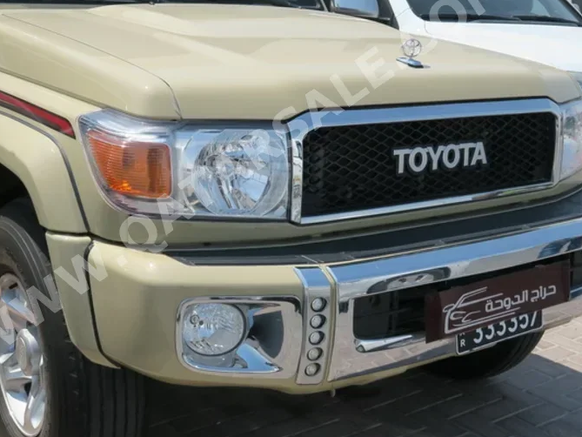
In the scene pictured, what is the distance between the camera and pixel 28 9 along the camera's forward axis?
3.13 metres

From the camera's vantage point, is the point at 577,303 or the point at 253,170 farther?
the point at 577,303

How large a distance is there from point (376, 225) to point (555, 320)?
728 millimetres

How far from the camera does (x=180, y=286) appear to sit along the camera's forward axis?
2.15m

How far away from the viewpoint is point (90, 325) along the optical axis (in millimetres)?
2250

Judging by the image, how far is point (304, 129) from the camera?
2342 millimetres

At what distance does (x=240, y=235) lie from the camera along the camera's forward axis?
91.8 inches

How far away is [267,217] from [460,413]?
1627mm

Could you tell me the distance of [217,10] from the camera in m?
3.36

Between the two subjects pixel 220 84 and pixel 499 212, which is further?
pixel 499 212

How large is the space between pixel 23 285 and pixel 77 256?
383mm

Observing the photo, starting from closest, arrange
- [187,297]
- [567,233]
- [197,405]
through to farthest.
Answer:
[187,297]
[567,233]
[197,405]

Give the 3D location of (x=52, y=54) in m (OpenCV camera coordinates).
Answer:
(-0.71, -0.49, 2.56)

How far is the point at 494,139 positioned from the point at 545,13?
402 centimetres

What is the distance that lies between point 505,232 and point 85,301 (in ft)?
4.13

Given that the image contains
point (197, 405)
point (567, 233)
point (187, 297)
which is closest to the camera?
point (187, 297)

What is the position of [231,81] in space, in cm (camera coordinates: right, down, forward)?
(-16, -37, 233)

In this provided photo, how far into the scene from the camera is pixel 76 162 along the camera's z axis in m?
2.33

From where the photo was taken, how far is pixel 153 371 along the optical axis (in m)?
2.22

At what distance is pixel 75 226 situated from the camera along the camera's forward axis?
2.29m

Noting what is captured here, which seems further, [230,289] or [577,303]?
[577,303]

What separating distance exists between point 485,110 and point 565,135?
47 centimetres

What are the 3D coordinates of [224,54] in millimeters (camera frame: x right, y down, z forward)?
(-195, -484, 2572)
